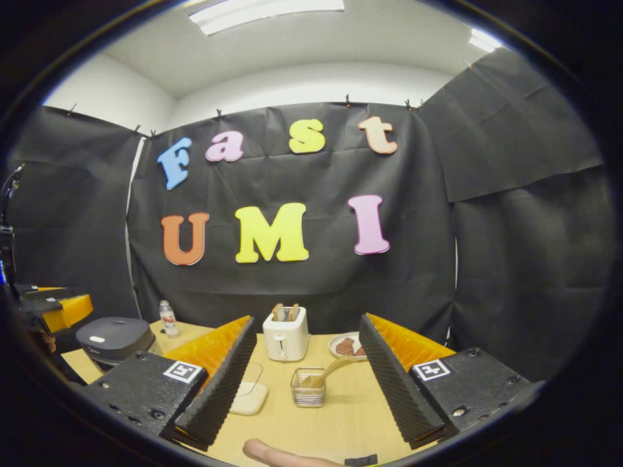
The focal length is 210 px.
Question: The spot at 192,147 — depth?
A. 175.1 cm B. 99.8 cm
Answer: B. 99.8 cm

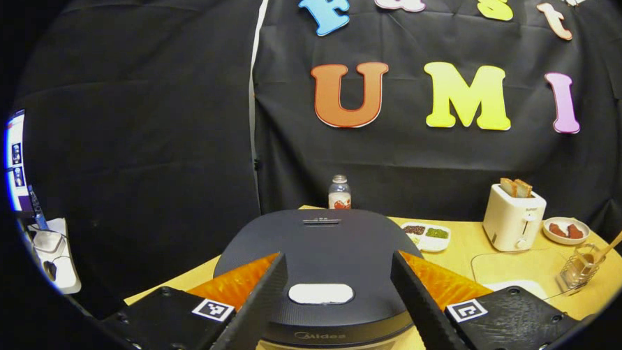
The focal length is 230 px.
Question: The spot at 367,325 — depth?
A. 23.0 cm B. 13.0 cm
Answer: B. 13.0 cm

